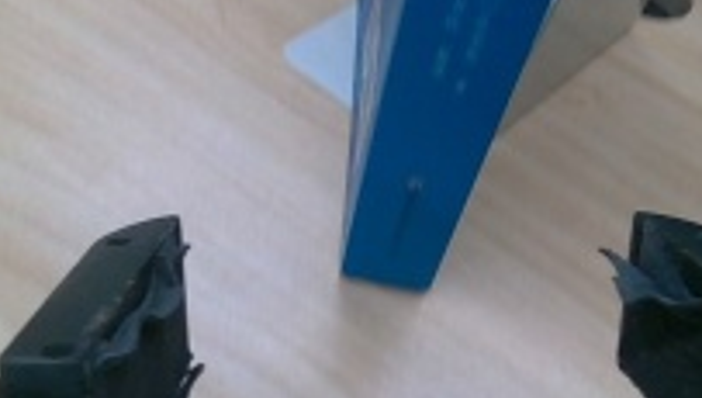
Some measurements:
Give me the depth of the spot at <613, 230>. Approximately 261 mm.
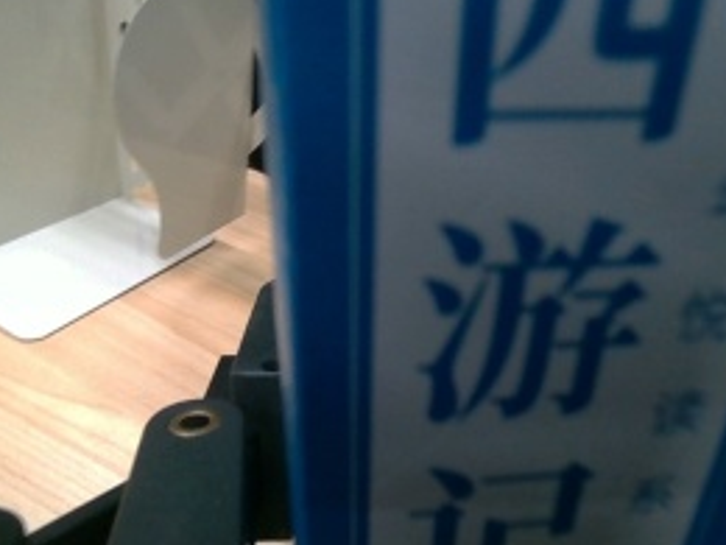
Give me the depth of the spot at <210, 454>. Approximately 73 mm.
